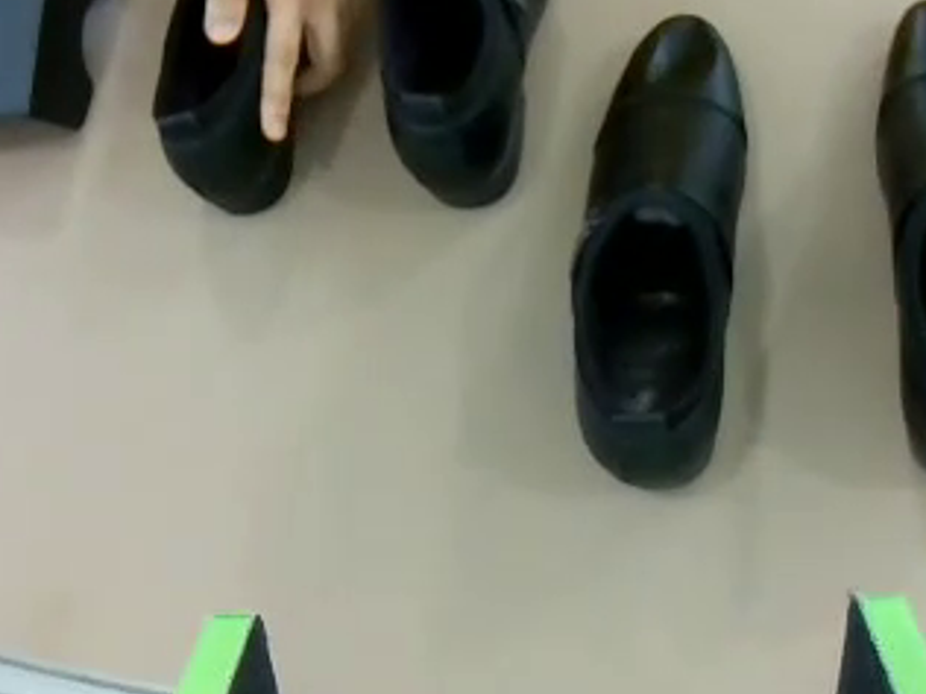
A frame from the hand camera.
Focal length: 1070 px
Edge to edge, the black loafer at x=654, y=247 spans 0.070m.
In camera coordinates, the black loafer at x=654, y=247 has a depth of 0.545m.
